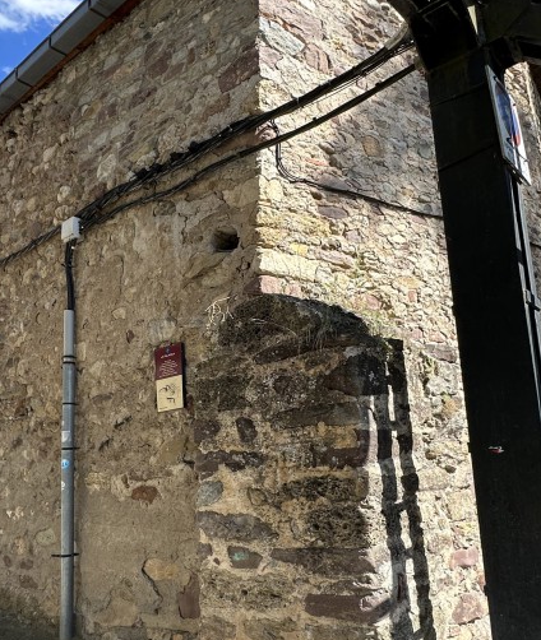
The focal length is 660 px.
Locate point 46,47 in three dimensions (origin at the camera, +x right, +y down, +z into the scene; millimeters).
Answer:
(-2146, -2611, 6215)

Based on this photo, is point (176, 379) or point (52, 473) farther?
point (52, 473)

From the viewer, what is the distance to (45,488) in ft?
18.6

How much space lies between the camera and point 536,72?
781 cm

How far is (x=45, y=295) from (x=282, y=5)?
10.8ft

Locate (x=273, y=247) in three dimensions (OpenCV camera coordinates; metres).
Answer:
(0.02, -0.47, 4.27)

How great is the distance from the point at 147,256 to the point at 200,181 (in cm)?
76

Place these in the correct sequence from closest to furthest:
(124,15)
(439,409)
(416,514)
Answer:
(416,514), (439,409), (124,15)

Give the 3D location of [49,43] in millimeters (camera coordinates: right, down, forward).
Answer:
(-2109, -2631, 6176)

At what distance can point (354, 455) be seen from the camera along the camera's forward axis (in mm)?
3022

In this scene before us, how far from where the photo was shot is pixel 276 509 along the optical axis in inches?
126

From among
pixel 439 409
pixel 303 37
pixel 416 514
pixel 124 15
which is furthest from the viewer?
pixel 124 15

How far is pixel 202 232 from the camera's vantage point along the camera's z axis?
4.65 m

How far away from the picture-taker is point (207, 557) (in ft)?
11.2

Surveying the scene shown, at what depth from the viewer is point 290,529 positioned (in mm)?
3148

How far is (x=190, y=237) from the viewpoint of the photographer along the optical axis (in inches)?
187

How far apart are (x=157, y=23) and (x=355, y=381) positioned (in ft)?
13.0

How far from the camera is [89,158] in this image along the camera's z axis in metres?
5.87

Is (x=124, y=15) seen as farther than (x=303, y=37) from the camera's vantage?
Yes

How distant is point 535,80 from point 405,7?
5.57 m

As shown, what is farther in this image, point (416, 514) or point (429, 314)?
point (429, 314)

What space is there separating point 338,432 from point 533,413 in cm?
85

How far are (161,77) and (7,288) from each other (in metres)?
2.86
